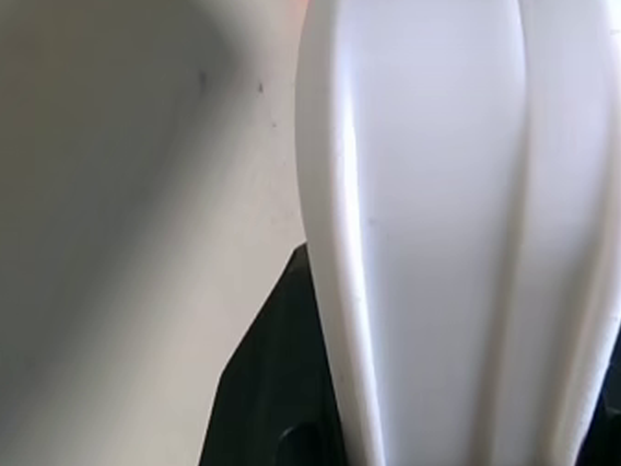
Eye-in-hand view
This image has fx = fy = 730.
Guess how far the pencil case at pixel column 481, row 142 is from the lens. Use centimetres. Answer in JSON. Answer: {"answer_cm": 7.1}
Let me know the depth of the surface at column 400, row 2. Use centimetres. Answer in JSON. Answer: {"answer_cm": 7.3}
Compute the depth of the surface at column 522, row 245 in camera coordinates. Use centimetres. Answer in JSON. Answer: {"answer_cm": 7.1}
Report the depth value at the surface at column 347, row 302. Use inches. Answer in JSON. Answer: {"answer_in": 2.9}
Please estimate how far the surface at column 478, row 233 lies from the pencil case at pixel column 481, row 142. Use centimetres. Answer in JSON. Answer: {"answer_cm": 0.9}
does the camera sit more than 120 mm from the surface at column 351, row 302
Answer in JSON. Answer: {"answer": false}
